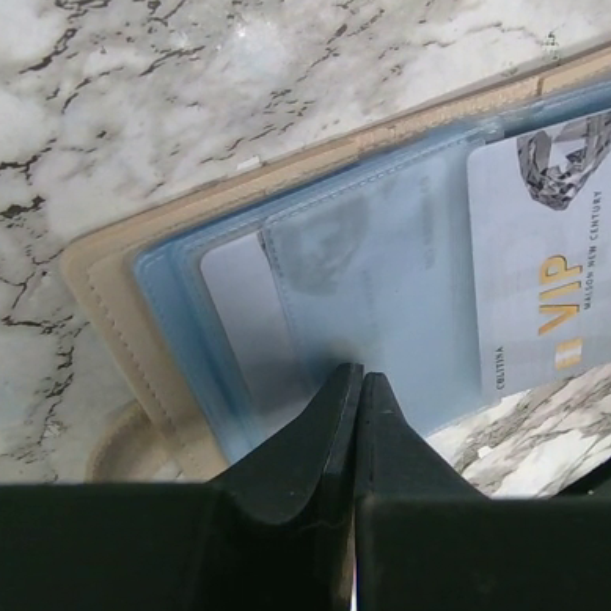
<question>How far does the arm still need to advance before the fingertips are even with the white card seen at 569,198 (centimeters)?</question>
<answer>3.1cm.</answer>
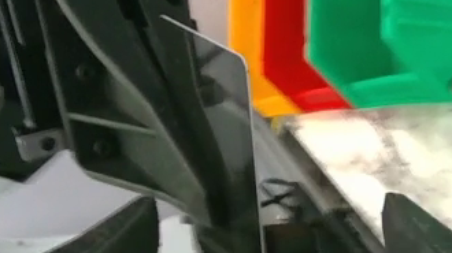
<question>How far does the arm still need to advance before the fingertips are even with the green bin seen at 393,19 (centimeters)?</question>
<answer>18.5cm.</answer>
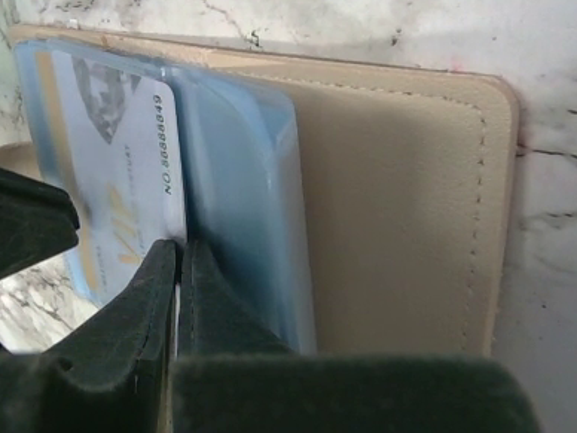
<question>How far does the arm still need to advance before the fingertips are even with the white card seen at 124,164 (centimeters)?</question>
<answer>2.1cm.</answer>
